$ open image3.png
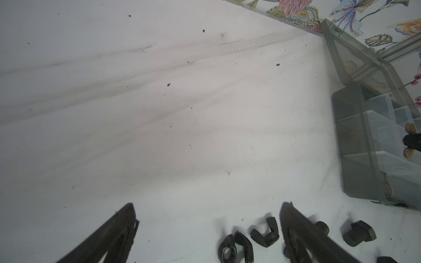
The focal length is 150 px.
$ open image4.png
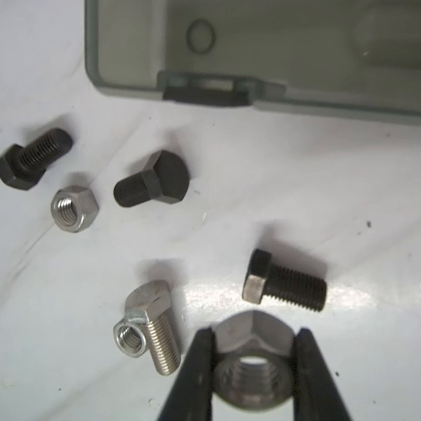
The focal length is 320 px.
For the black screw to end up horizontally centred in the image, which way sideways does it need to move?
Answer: left
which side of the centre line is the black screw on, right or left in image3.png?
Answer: right
